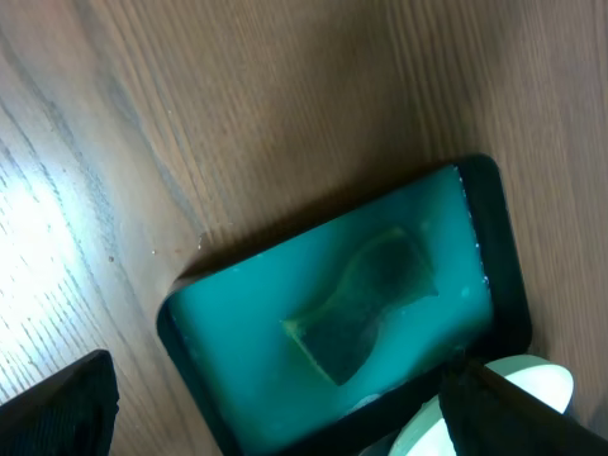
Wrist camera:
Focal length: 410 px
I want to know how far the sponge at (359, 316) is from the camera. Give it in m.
about 0.312 metres
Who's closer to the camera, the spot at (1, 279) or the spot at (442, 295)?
the spot at (1, 279)
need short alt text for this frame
Teal tray on a wooden surface, seen from above
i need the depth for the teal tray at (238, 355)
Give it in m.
about 0.315 metres
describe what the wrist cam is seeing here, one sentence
A dark-rimmed tray with a teal inside sits on a wood-grain surface, holding a dark green piece with a pinched middle, with a pale green rounded object at the lower right and dark gripper fingers at the bottom corners.
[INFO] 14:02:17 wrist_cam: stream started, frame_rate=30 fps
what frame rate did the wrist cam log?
30 fps
